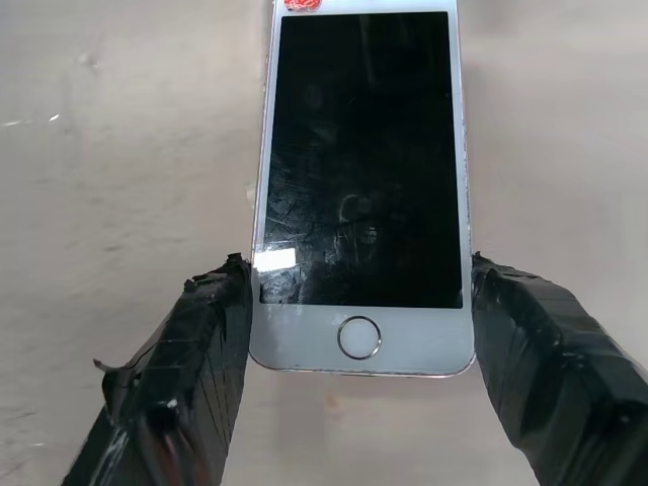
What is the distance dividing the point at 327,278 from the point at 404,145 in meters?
0.041

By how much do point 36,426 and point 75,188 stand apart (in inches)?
3.20

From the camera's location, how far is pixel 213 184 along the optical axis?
14.1cm

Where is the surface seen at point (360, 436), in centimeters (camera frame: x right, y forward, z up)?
(1.3, 11.8, -5.8)

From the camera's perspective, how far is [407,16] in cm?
11.2

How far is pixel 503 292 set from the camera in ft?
0.262

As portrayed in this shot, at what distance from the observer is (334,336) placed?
0.095 meters

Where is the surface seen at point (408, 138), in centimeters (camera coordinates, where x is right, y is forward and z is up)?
(2.4, 10.5, 2.8)

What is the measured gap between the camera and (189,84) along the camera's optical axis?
0.492 feet

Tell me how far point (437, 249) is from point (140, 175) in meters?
0.107

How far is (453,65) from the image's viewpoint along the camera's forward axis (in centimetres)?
10.9

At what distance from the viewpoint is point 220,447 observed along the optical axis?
0.236ft

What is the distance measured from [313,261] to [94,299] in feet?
0.275

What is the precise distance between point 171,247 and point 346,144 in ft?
0.233

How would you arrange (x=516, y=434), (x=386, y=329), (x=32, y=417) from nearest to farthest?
(x=516, y=434) → (x=386, y=329) → (x=32, y=417)

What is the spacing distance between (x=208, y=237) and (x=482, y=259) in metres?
0.087

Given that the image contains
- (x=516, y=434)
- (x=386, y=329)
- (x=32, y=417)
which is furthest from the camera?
(x=32, y=417)

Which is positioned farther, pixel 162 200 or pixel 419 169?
pixel 162 200

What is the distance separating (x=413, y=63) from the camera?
109 mm

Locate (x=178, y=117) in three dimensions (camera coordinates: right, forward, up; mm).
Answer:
(-52, 147, 46)

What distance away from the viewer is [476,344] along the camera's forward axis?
94 mm

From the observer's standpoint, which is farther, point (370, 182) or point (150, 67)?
point (150, 67)

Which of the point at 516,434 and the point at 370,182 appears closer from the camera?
the point at 516,434
